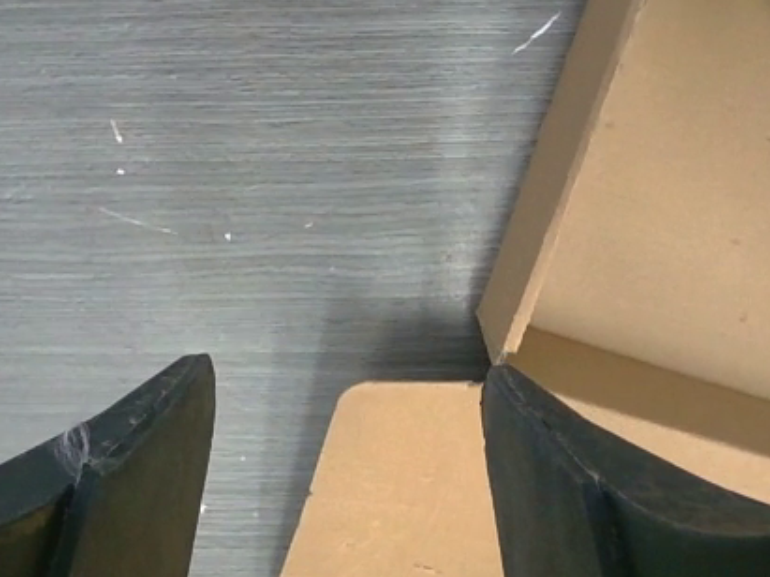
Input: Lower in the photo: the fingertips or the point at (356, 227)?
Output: the fingertips
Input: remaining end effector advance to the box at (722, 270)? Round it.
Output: 5 in
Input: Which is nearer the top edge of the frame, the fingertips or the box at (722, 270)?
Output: the box at (722, 270)
